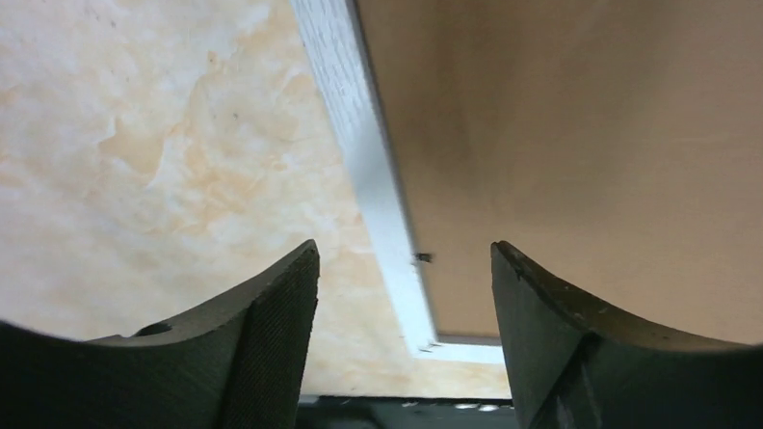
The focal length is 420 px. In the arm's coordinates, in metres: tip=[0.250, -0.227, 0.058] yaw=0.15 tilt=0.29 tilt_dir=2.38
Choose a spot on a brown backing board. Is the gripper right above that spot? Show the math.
Brown backing board: at (592, 89)
Spot straight below the gripper: (421, 191)
Offset right in the image ~ 0.056 m
Offset up in the image ~ 0.053 m
Image right, in the arm's axes = (cos(yaw), sin(yaw)) = (cos(0.15), sin(0.15)) = (0.989, 0.149)
Image up, in the arm's axes = (-sin(yaw), cos(yaw)) = (-0.149, 0.989)
Move = offset right * image right + offset up * image up = 0.056 * (0.989, 0.149) + 0.053 * (-0.149, 0.989) = (0.047, 0.061) m
New position = tip + move = (0.250, -0.227) + (0.047, 0.061) = (0.297, -0.166) m
Distance to move = sqrt(0.047**2 + 0.061**2) = 0.077 m
Lined up (within 0.02 m)? 0.077 >= 0.02, so no
